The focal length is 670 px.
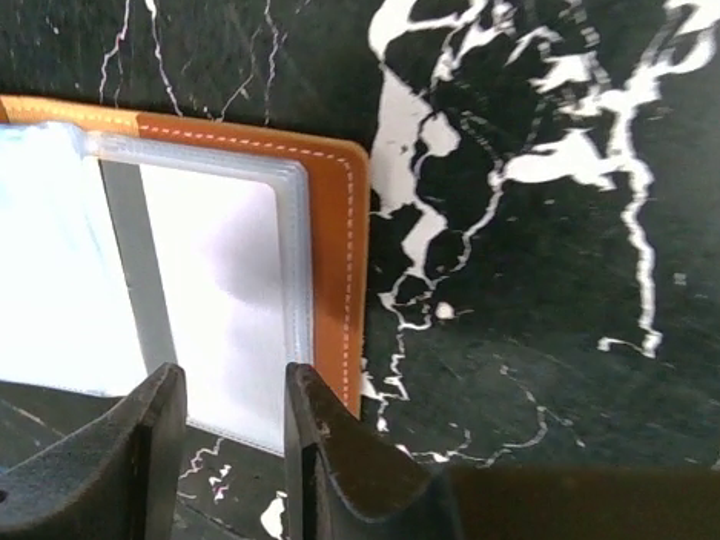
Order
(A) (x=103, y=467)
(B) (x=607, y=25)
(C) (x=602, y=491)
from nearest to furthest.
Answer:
(C) (x=602, y=491)
(A) (x=103, y=467)
(B) (x=607, y=25)

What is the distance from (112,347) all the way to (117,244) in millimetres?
42

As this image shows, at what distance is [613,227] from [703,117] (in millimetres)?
25

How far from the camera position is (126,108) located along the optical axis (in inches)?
6.25

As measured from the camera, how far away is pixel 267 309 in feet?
0.557

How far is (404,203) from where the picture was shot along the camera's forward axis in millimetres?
148

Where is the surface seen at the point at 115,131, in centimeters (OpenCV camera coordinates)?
(-6.0, -3.4, 15.7)

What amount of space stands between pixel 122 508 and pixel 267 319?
9.2cm

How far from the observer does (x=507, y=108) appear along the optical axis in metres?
0.130

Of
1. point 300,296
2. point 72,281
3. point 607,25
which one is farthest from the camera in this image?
point 72,281

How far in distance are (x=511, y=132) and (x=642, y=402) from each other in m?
0.069

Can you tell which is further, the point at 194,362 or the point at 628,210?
the point at 194,362

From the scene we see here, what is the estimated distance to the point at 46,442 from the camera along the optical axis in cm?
27.9

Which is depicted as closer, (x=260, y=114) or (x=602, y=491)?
(x=602, y=491)

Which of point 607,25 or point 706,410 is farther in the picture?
point 706,410

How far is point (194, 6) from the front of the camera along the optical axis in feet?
0.455

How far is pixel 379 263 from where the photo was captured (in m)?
0.159

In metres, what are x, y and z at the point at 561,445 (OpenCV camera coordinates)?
(0.049, 0.044, 0.172)

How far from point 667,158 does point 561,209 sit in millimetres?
20

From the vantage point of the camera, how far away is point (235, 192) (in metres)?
0.152

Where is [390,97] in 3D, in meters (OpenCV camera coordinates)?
(0.005, -0.034, 0.136)

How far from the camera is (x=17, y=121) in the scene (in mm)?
167

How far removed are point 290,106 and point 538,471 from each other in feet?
0.396
